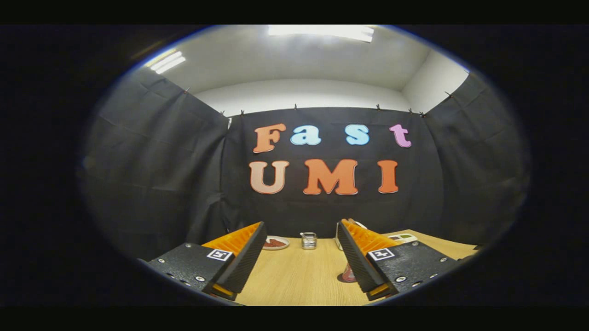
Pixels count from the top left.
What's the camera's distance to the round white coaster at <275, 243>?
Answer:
Depth: 854 mm.
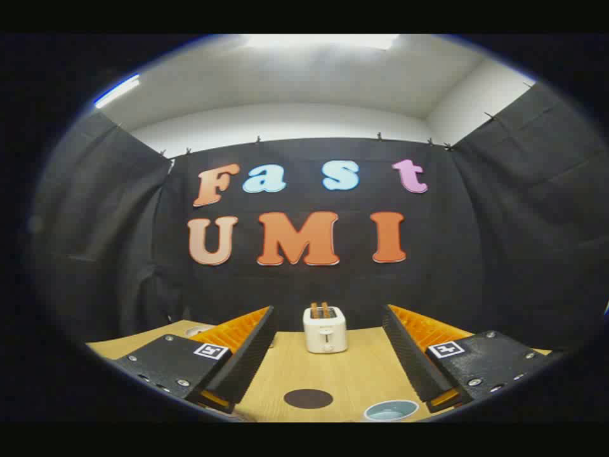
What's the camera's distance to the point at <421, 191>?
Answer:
Depth: 1040 mm.
